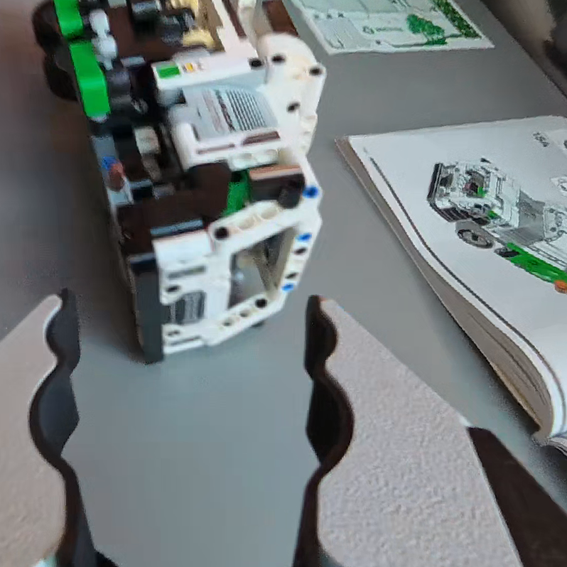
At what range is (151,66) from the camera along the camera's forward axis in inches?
8.11

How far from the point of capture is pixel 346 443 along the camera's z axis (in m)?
0.089

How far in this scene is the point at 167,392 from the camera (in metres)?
0.215

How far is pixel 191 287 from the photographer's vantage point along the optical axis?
7.25 inches

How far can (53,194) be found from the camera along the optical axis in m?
0.258

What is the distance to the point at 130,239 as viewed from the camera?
0.544 feet

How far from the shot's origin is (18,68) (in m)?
0.304
